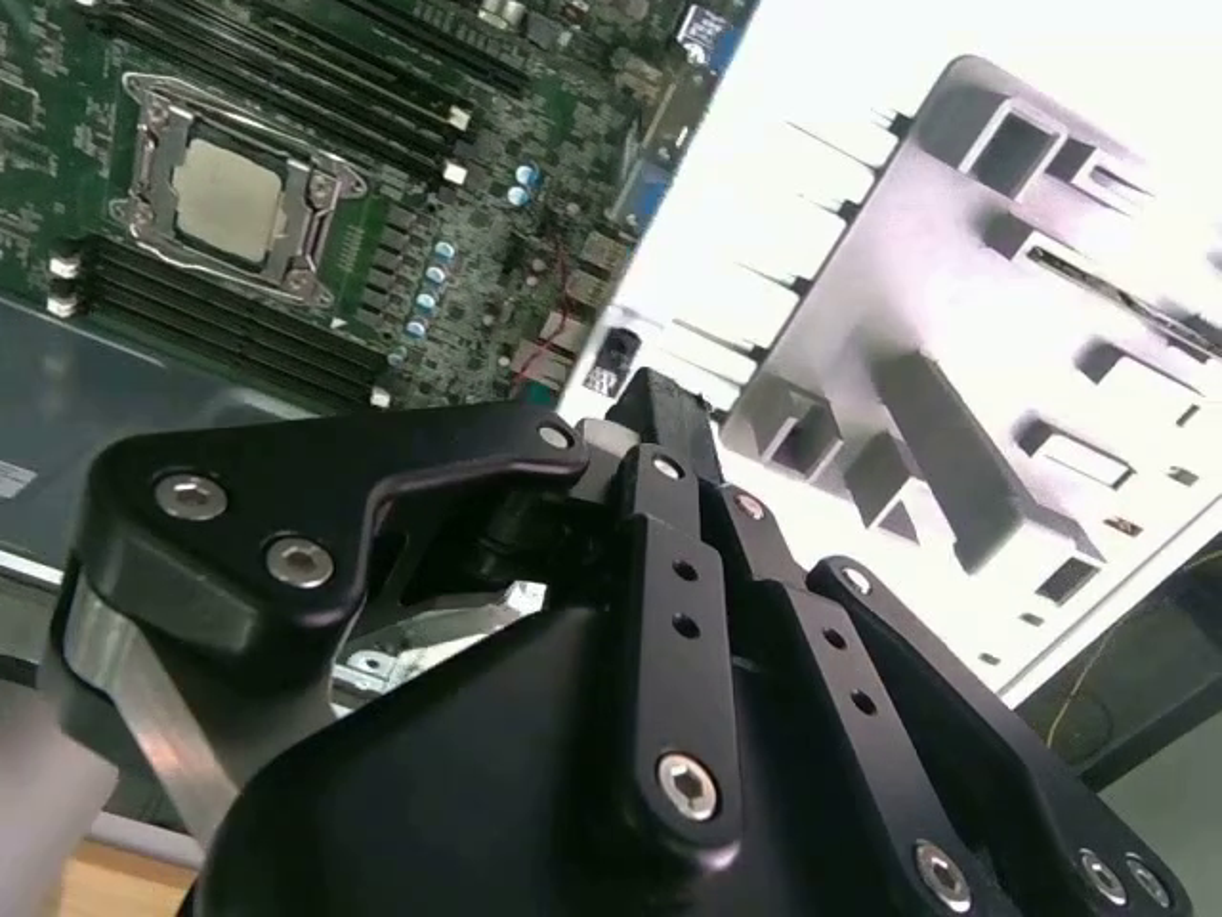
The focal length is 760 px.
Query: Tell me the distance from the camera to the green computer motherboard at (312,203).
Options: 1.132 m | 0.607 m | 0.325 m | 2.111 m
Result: 0.325 m
